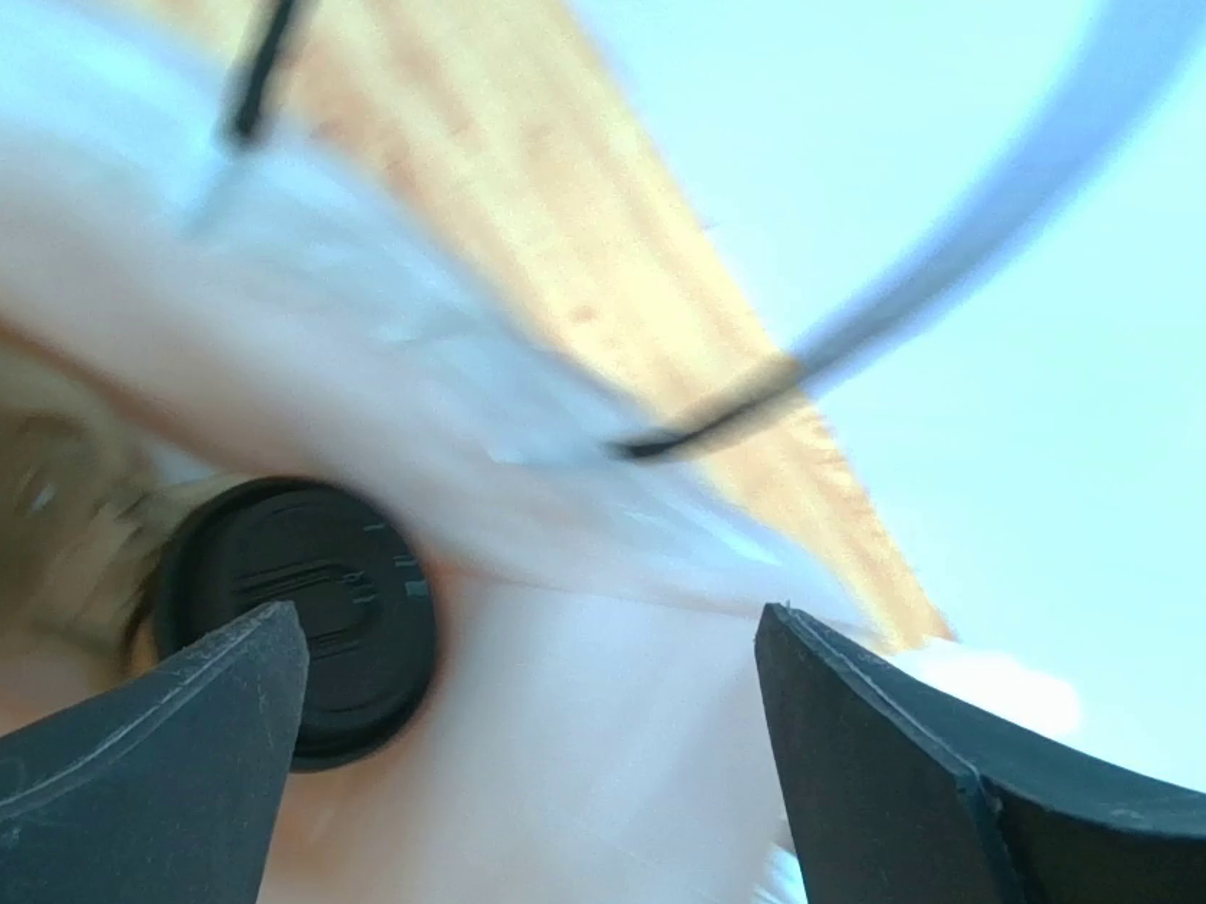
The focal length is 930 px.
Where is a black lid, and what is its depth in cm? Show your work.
Pixel: (282, 541)
Endpoints: (190, 517), (417, 708)
Apparent size = √((417 - 190)² + (708 - 517)²) = 297 px
Physical size ≈ 8.7 cm
Distance = focal length × physical size / apparent size = 930 × 8.7 / 297 = 27.2 cm
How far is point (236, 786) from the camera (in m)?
0.12
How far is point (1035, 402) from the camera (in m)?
0.42
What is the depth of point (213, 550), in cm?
26.1
